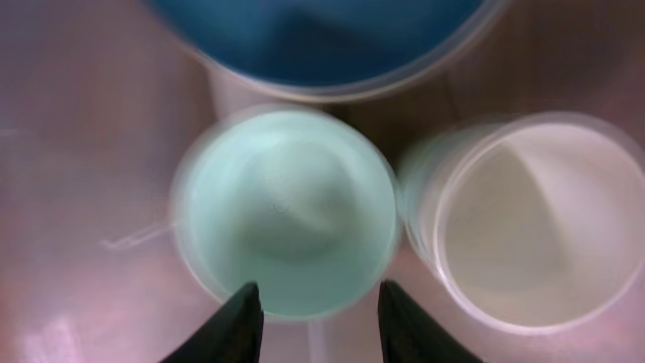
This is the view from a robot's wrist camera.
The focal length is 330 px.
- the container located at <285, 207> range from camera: 9.2 inches
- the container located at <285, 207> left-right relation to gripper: left
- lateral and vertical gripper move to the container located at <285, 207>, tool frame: left by 1.0 inches, down by 1.8 inches
